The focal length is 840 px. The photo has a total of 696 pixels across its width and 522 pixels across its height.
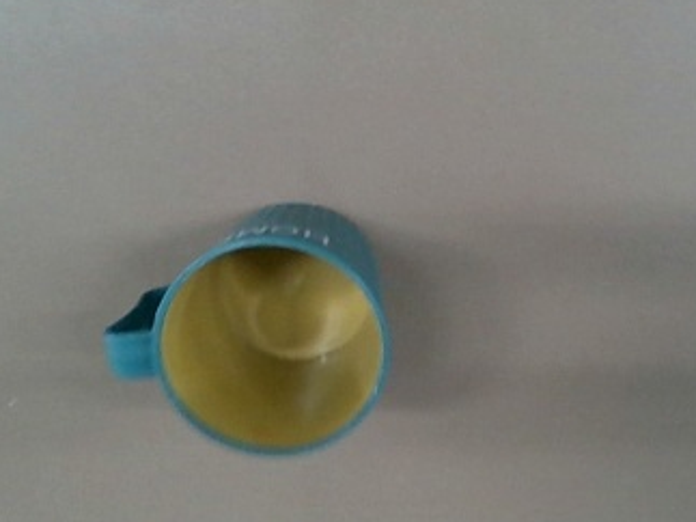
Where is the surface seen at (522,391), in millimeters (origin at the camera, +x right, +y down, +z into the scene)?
(84, 62, 398)

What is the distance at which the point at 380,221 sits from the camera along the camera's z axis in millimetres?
381

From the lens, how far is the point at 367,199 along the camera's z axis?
1.244 feet

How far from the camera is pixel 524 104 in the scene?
36.6 centimetres

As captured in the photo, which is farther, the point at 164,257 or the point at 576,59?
the point at 164,257

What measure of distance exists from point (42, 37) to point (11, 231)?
0.090 metres

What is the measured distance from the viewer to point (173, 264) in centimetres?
39.0

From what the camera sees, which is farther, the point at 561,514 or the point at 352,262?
the point at 561,514

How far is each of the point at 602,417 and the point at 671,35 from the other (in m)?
0.179

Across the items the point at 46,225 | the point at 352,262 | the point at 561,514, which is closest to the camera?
the point at 352,262

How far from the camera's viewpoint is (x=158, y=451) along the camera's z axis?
41.3 centimetres

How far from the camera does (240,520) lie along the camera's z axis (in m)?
0.420

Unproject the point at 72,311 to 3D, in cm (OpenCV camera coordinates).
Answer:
(-13.0, 2.4, 39.7)

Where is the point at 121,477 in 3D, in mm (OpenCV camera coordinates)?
(-112, 107, 417)

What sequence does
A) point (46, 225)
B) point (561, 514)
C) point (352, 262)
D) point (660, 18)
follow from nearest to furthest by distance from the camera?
point (352, 262) < point (660, 18) < point (46, 225) < point (561, 514)

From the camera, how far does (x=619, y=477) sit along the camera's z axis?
40.6 cm

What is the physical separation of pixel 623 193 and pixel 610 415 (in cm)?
10.8

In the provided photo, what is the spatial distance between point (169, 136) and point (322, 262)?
3.50 inches

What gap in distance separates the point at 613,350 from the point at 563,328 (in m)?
0.026

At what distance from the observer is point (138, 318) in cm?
34.1

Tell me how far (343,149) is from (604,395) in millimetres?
171

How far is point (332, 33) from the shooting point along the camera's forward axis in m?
0.362

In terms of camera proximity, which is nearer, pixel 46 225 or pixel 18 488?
pixel 46 225
